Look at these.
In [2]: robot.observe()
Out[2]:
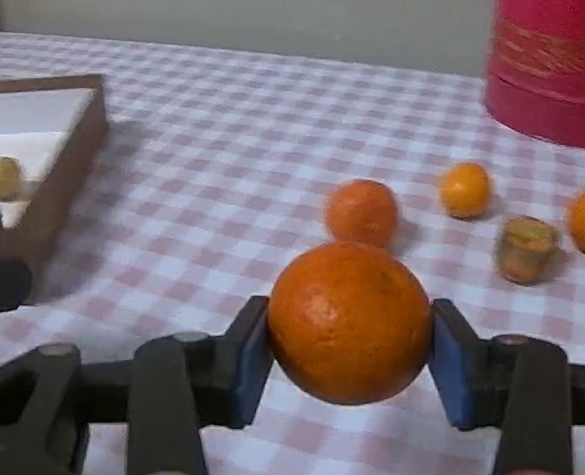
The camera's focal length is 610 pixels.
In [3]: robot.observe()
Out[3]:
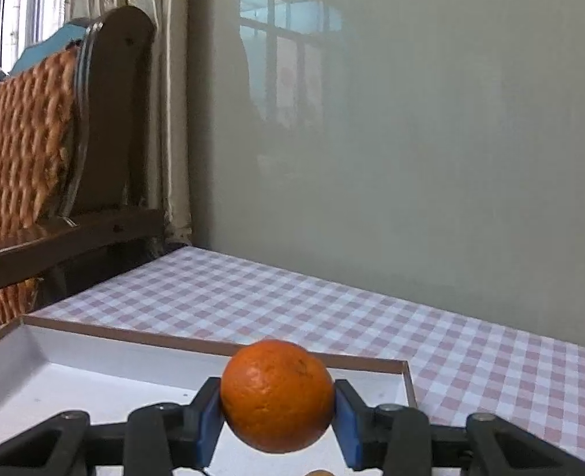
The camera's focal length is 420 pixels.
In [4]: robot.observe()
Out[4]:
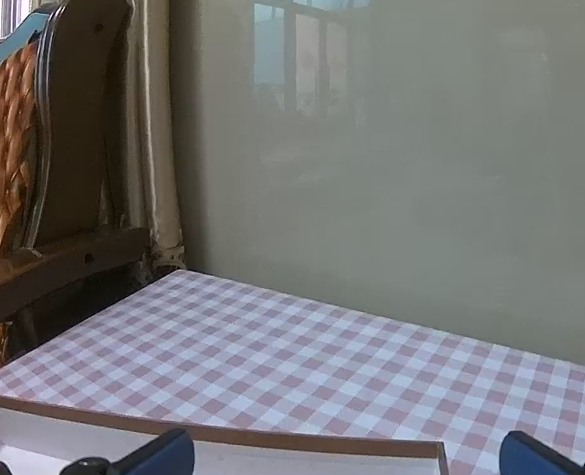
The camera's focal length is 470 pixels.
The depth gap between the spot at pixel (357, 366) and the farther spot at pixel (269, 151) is 0.180 m.
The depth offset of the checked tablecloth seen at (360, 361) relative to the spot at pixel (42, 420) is 0.125 m.
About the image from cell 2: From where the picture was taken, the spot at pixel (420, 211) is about 0.356 m away.
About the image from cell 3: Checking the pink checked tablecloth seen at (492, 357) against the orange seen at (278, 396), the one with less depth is the orange.
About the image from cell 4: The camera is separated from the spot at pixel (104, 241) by 0.551 m.
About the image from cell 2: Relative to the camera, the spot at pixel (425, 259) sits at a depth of 0.317 m.
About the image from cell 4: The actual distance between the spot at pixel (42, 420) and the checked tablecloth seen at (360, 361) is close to 0.256 m.
